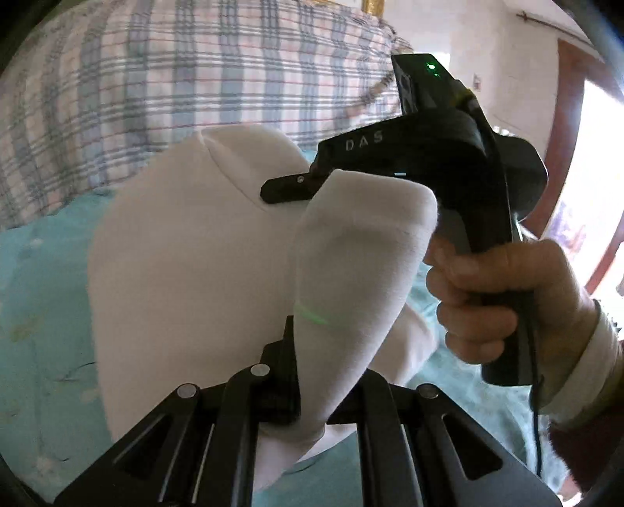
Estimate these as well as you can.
Seen from the camera, the spot at 314,419 lies at a depth of 7.0 cm.
The distance from the camera to the spot at 357,369 is 6.6 cm.
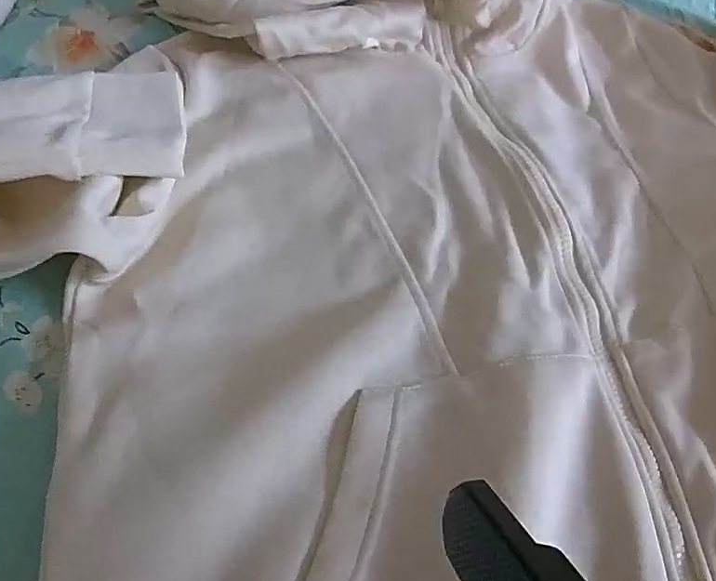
Seen from the camera, the spot at 430,220 lies at a depth of 30.7 cm.
The distance from the camera to the spot at 121,284 is 26.8 cm.
